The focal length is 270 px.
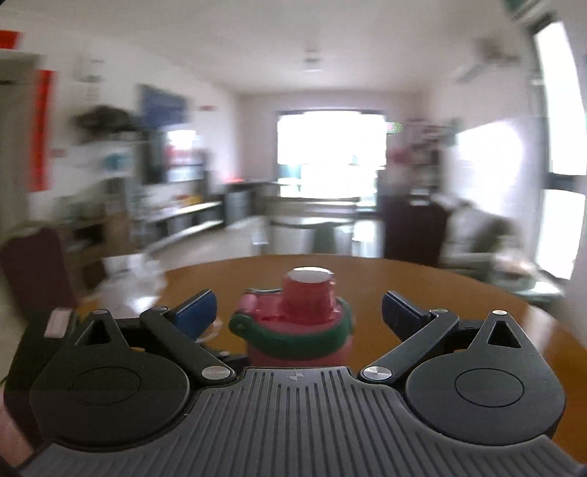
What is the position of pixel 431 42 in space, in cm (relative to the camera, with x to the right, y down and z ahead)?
(146.6, -225.1, 226.3)

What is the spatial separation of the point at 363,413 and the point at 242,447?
0.084 ft

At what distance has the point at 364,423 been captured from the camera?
0.045 meters

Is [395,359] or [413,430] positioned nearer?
[413,430]

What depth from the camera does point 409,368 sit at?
62 mm

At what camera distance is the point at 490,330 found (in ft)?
0.229

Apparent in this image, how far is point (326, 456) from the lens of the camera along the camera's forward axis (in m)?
0.038

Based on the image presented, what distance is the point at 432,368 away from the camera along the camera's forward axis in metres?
0.057

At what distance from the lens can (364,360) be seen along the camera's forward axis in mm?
346

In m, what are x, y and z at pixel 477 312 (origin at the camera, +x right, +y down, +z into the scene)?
(0.356, 0.152, 0.462)

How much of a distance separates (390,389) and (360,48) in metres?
3.703

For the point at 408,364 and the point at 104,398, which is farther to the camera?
the point at 408,364

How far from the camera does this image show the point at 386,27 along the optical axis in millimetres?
2156

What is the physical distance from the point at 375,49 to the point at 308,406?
372.0 centimetres

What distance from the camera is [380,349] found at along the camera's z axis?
36.9 centimetres

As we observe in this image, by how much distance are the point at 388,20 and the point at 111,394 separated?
3.134 metres
